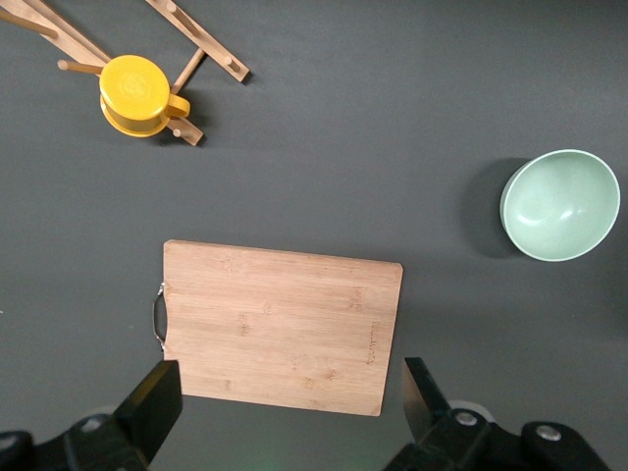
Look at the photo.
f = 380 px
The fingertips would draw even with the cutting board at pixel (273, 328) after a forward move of 37.6cm.
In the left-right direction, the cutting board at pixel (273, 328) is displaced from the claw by 5.3cm left.
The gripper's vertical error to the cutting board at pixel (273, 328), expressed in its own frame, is 9.8cm down.
